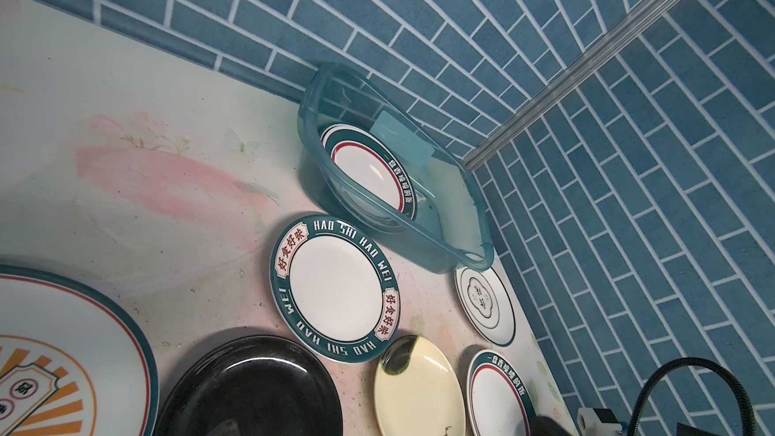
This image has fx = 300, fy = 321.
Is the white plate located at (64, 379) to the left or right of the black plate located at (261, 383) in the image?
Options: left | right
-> left
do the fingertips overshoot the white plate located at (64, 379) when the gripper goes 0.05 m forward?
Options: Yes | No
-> No
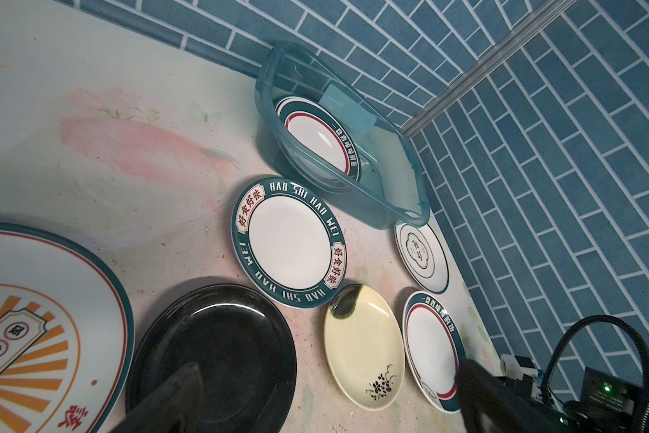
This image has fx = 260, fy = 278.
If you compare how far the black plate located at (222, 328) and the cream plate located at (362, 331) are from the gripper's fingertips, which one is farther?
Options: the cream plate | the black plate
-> the cream plate
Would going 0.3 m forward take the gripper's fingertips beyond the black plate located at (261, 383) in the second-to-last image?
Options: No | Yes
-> Yes
